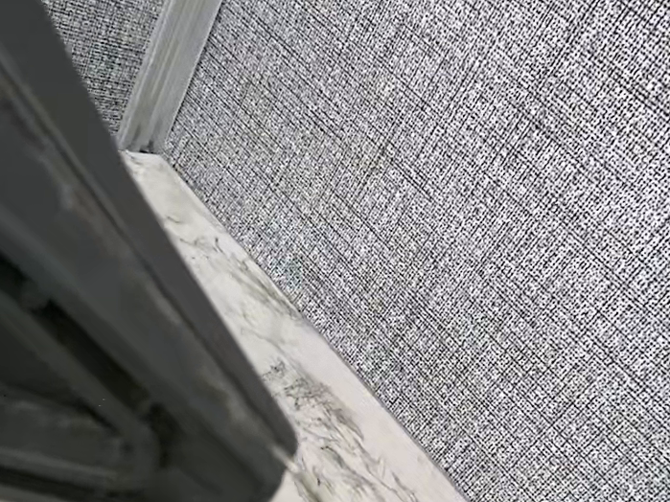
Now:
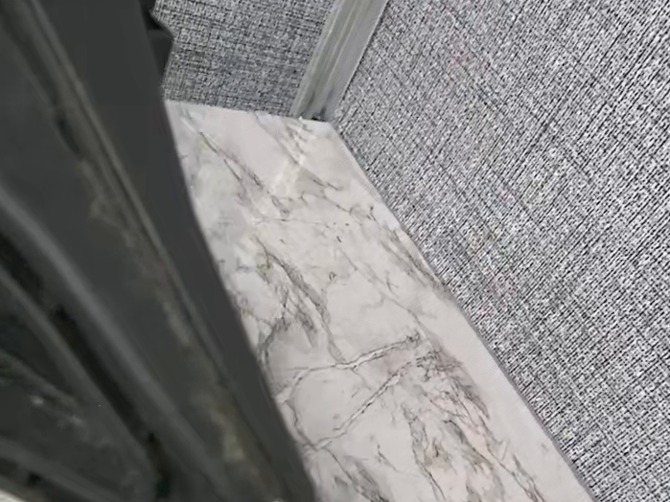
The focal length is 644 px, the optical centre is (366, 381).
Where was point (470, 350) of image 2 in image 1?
[334, 373]
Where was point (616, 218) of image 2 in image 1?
[459, 233]
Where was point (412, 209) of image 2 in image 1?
[258, 238]
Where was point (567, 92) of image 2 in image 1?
[400, 116]
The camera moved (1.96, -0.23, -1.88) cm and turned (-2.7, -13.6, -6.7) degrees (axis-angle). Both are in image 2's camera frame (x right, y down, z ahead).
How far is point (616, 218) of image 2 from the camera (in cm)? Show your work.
Same point in image 1: (459, 233)
Lens distortion: small, but non-square pixels can throw off triangulation
Estimated depth ~ 62.4 cm
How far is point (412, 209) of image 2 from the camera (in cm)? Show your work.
Same point in image 1: (258, 238)
Lens distortion: small, but non-square pixels can throw off triangulation
Estimated depth ~ 78.7 cm
